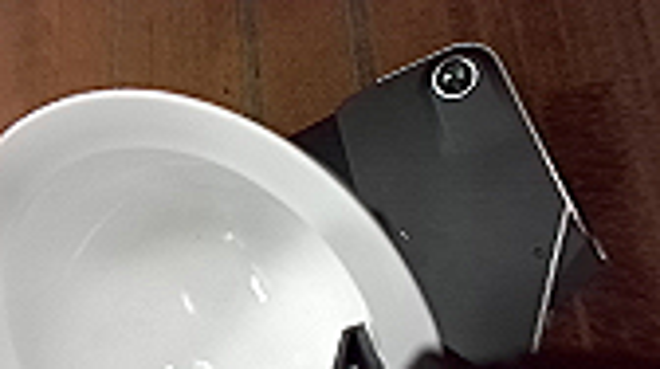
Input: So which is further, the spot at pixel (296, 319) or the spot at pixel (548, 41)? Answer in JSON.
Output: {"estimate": "spot at pixel (548, 41)"}
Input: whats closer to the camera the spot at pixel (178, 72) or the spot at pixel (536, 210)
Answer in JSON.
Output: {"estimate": "spot at pixel (536, 210)"}
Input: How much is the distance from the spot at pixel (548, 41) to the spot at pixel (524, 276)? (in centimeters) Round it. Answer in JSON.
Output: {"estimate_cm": 50}
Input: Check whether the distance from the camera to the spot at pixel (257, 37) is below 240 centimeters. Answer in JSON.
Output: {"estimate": true}
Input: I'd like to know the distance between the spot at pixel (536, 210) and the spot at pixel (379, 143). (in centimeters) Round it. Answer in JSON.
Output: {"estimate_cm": 20}
